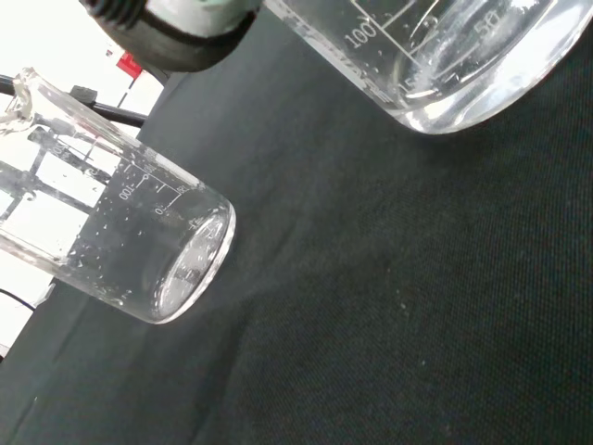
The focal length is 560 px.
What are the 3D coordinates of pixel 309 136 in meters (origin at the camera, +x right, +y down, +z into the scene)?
(0.004, -0.034, 0.223)

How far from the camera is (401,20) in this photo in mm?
120

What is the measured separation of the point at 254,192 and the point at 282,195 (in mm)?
29

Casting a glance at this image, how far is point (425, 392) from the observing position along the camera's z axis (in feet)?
0.339

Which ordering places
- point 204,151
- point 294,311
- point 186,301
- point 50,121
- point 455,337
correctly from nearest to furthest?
point 455,337
point 294,311
point 50,121
point 186,301
point 204,151

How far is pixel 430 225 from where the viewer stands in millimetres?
129

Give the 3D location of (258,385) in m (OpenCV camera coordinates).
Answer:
(-0.011, 0.043, 0.150)

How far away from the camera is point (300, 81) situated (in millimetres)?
273

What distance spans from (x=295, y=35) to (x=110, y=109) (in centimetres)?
47.0

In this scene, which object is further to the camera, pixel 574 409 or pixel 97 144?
pixel 97 144

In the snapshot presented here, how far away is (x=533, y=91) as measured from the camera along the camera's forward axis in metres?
0.127

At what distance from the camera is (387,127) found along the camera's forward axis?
0.570 feet

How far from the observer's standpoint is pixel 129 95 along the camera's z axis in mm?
4955

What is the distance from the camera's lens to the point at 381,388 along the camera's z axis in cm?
11.3

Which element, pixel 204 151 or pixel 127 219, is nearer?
pixel 127 219

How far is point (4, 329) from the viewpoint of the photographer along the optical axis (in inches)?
62.81

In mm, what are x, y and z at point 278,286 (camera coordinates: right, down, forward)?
(-6, 19, 172)

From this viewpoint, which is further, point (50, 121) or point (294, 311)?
point (50, 121)

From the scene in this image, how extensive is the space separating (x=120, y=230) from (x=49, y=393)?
0.529 feet

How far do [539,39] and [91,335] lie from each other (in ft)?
0.916

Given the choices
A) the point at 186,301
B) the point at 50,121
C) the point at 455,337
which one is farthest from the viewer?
the point at 186,301

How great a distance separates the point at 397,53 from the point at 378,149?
1.84 inches

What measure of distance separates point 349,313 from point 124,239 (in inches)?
4.35
